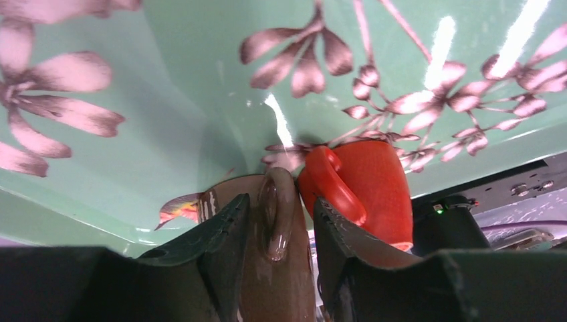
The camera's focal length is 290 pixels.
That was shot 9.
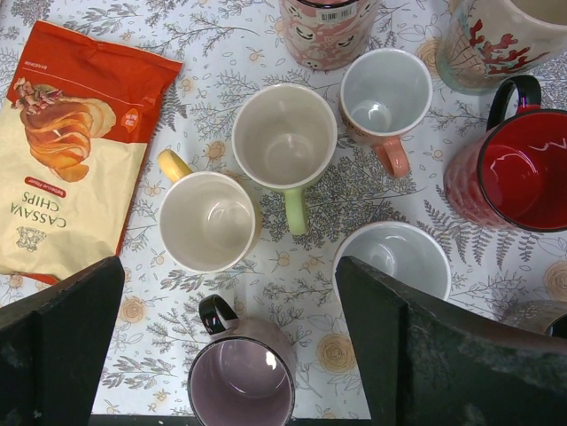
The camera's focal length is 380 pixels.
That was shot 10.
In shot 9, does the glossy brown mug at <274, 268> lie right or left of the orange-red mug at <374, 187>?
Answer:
left
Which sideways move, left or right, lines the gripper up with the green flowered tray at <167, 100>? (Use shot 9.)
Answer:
left
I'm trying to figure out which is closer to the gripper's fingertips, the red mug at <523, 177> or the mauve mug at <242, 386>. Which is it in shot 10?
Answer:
the mauve mug
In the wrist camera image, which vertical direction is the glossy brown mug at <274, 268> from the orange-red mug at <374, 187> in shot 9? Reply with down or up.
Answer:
down
